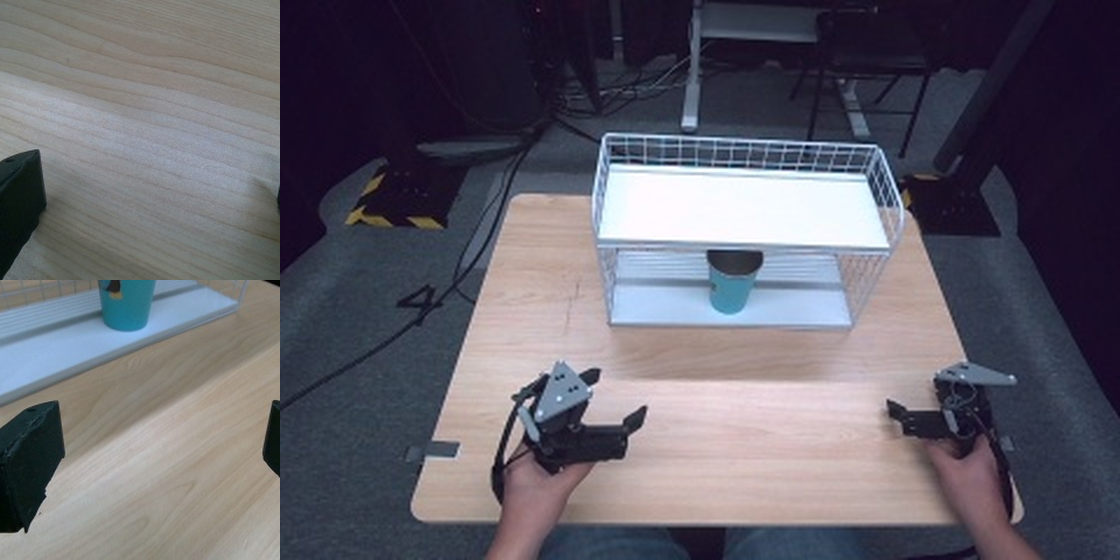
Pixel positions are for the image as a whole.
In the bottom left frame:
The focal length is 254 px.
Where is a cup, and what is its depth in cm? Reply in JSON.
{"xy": [126, 302], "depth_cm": 29.0}
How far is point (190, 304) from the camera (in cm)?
39.4
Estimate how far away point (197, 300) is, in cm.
40.8
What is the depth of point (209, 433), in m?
0.242
